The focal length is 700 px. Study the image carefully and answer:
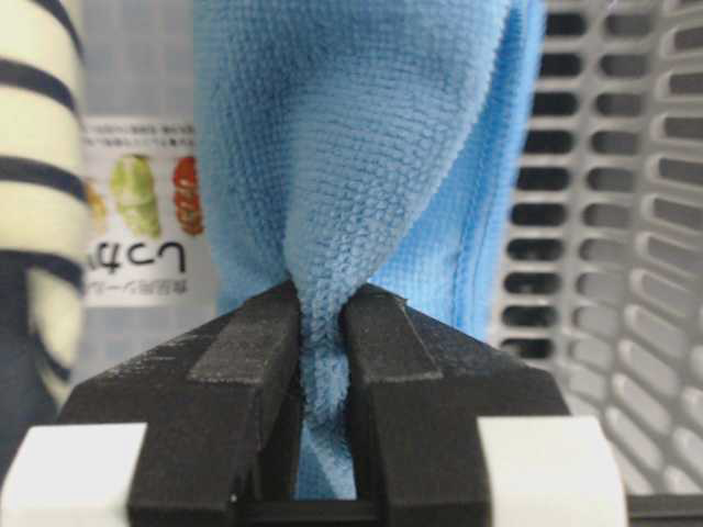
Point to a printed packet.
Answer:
(137, 231)

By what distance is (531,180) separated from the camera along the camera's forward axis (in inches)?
10.28

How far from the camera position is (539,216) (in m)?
0.266

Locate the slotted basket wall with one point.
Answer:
(615,220)

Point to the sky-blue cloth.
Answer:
[363, 144]
